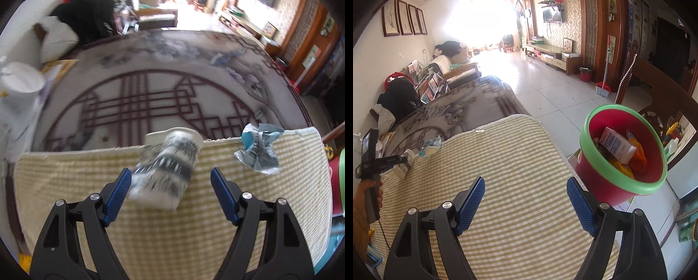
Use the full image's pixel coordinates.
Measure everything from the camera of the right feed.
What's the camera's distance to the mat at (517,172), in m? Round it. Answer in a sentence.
Seen from the camera, the mat at (517,172) lies at a depth of 0.26 meters.
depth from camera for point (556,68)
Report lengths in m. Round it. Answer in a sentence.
The z-distance from the camera to point (556,68) is 2.41 meters.
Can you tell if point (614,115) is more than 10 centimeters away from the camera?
yes
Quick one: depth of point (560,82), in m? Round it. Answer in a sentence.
The z-distance from the camera to point (560,82) is 2.01 meters.
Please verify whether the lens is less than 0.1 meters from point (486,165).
no
